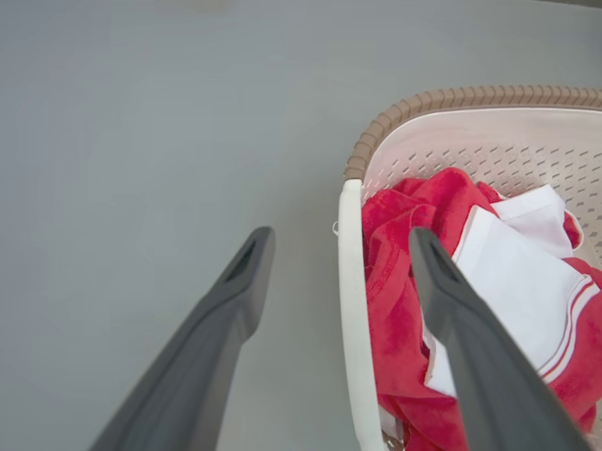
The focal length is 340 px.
- What's the depth to point [84, 36]?
- 0.340 m
- What's the depth to point [158, 83]?
- 0.330 m
- What's the depth to point [95, 122]?
- 0.318 m
- What's the depth to point [492, 32]?
- 0.373 m
- What's the depth to point [202, 177]?
- 0.309 m
- What's the depth to point [34, 347]?
- 0.260 m
- What is the depth value of point [355, 123]?
- 0.328 m
